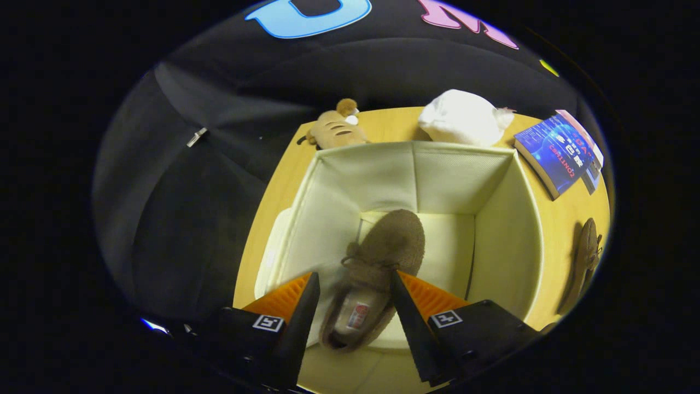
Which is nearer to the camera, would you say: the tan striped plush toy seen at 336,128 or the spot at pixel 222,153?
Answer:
I'd say the tan striped plush toy seen at 336,128.
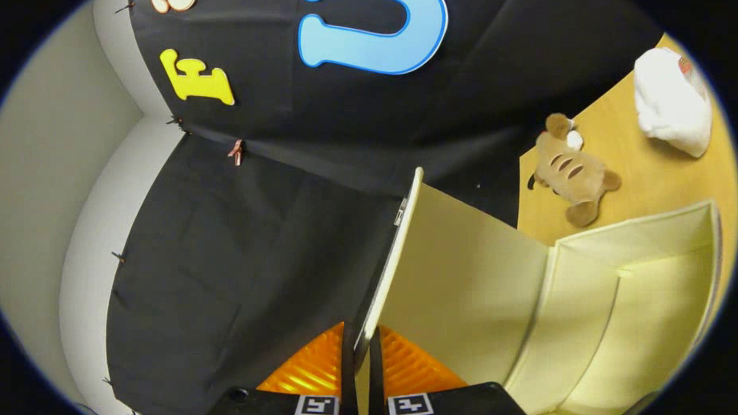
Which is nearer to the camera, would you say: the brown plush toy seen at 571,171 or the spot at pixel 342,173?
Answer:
I'd say the brown plush toy seen at 571,171.
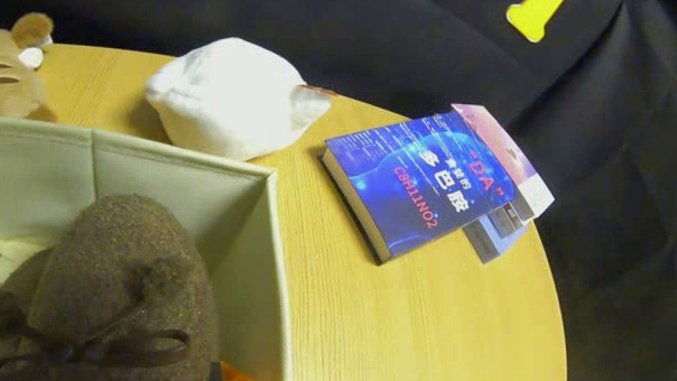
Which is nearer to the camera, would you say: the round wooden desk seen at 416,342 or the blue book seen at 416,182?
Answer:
I'd say the round wooden desk.
